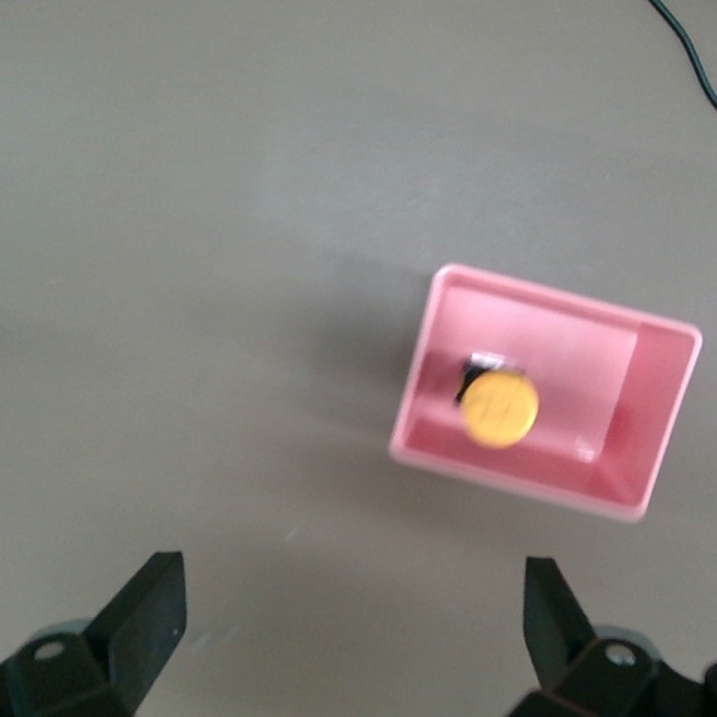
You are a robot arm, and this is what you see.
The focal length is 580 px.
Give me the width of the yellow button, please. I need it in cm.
4.1
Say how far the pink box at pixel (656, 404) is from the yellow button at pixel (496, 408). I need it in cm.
10.2
